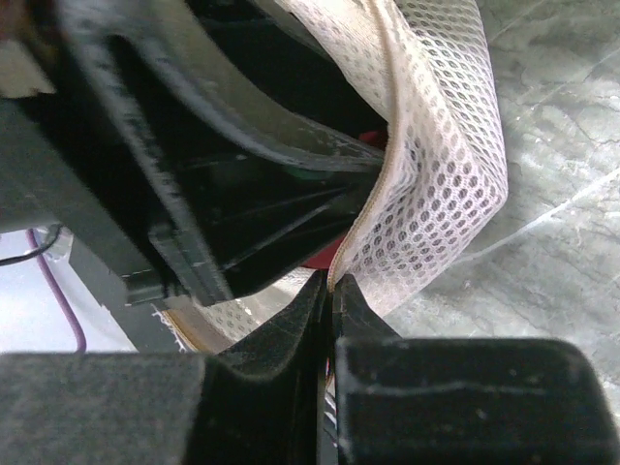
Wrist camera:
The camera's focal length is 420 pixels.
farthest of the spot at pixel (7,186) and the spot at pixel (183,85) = the spot at pixel (7,186)
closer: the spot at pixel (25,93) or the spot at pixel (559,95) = the spot at pixel (25,93)
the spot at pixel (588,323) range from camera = 6.4 in
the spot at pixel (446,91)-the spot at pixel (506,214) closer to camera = the spot at pixel (446,91)
